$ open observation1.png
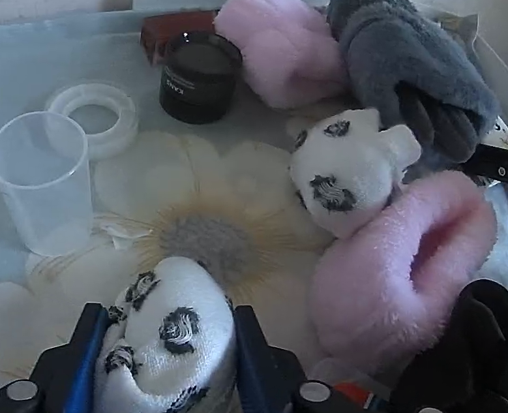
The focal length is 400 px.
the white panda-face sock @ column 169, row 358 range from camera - 0.09 m.
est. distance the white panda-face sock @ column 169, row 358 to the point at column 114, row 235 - 0.09 m.
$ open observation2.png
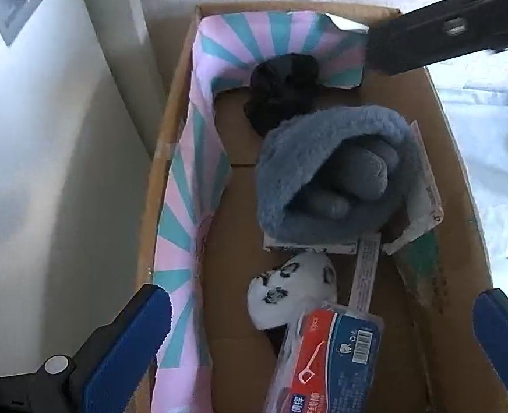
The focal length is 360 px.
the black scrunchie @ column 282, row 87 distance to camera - 0.28 m.
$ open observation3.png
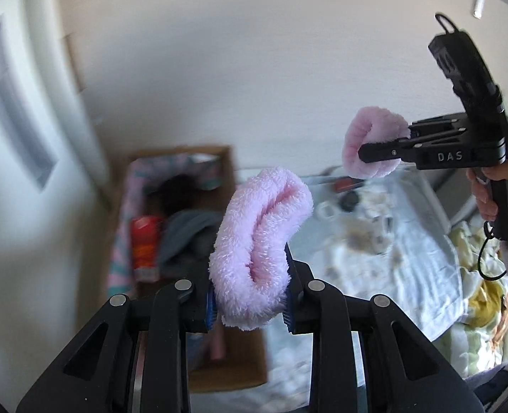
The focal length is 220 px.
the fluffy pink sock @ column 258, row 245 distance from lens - 0.10 m.
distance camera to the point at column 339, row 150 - 0.37 m.
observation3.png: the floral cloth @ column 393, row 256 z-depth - 0.32 m.
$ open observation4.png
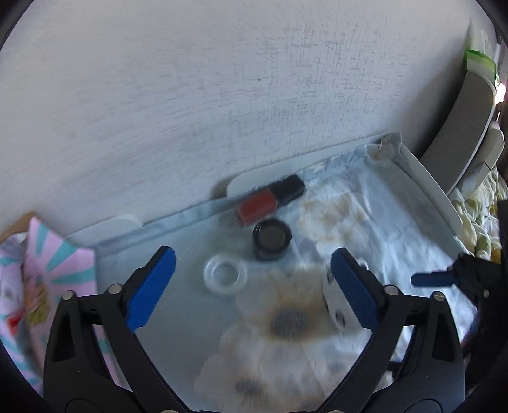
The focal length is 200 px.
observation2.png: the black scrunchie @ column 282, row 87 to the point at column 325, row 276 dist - 0.16 m.
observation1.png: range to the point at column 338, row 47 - 0.20 m.
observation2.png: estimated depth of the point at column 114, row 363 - 0.08 m.
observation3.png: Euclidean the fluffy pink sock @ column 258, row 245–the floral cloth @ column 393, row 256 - 0.34 m.
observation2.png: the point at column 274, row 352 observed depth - 0.22 m.
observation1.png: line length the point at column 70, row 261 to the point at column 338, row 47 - 0.17 m.
